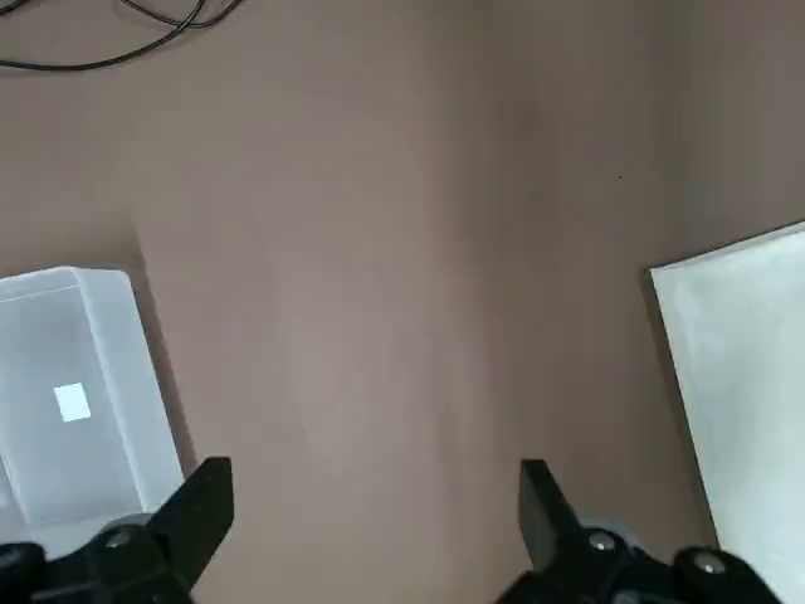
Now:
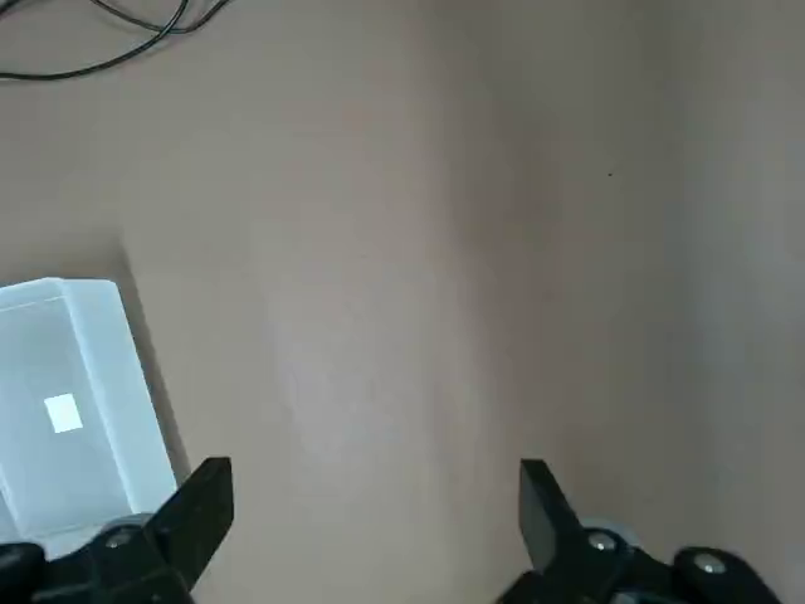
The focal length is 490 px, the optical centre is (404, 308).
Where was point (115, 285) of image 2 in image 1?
[126, 275]
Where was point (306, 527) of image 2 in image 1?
[310, 520]
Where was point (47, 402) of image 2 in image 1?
[56, 390]
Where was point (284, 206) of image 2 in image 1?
[296, 202]
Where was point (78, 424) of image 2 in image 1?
[87, 414]
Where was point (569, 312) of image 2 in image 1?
[575, 312]
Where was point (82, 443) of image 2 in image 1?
[90, 432]
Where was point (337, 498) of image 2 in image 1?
[342, 492]
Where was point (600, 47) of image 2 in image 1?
[611, 51]
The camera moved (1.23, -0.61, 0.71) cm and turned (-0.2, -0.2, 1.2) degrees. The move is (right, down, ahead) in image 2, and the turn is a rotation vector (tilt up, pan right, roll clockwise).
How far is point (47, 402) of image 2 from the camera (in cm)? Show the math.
In image 1: (56, 390)
Lens distortion: small
Corrected for the turn = (56, 390) rotated by (0.2, 0.2, -1.2) degrees = (61, 395)
Parallax in x = 61 - 47 = 14 px
Pixels from centre = 61 - 404 = -343 px
Depth = (focal length × move right - pixels from centre × move ahead) / parallax = (490 × 1.23 - (-343) × 0.71) / 14 = (602.7 - (-243.53)) / 14 = 846.23 / 14 = 60.4 cm
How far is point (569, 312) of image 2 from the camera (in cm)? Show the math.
In image 1: (575, 312)
Lens distortion: small
Corrected for the turn = (575, 312) rotated by (0.2, 0.2, -1.2) degrees = (577, 307)
Parallax in x = 577 - 569 = 8 px, too small to triangulate
Depth ≈ 58.2 cm
